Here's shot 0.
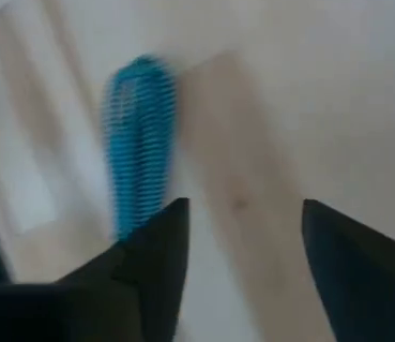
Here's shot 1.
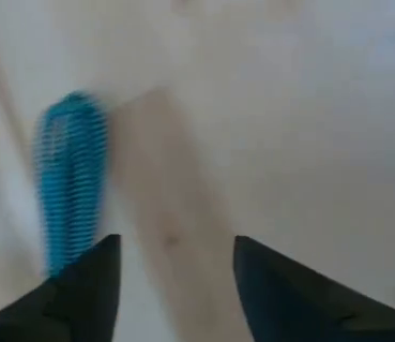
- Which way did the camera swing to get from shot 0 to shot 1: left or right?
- Right
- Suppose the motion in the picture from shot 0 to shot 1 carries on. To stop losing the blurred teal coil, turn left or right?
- Left
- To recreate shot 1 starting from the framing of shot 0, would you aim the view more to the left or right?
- Right
